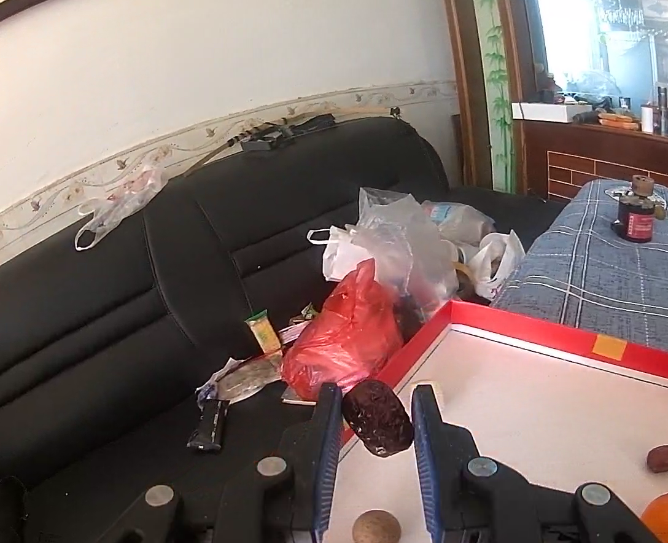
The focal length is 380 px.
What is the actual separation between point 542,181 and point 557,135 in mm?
192

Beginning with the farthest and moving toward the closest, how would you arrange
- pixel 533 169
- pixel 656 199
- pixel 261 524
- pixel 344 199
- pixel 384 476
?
pixel 533 169 → pixel 344 199 → pixel 656 199 → pixel 384 476 → pixel 261 524

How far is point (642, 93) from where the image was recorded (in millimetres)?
857

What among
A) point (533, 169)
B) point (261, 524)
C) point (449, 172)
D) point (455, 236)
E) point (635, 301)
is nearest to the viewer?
point (261, 524)

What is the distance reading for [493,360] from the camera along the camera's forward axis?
25.5 cm

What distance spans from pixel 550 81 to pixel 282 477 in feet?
5.077

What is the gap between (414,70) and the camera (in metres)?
1.462

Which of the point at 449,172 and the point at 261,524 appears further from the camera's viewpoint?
the point at 449,172

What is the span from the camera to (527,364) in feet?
0.803

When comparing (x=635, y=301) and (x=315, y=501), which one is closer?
(x=315, y=501)

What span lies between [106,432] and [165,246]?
464 mm

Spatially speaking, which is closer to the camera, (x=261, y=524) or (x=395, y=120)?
(x=261, y=524)

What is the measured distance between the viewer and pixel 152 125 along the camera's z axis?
98.2 cm

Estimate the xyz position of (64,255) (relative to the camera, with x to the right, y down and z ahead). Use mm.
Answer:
(-645, -49, 737)

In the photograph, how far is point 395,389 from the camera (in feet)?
0.782

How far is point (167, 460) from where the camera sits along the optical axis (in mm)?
641

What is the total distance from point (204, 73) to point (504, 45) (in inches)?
40.03

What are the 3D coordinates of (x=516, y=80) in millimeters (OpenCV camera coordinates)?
(620, -691, 1107)

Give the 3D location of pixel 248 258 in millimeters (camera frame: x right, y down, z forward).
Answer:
(-218, -33, 956)

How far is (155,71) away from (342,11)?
0.731 metres

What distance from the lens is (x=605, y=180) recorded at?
614 mm

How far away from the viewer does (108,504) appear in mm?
548

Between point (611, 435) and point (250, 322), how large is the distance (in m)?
0.830
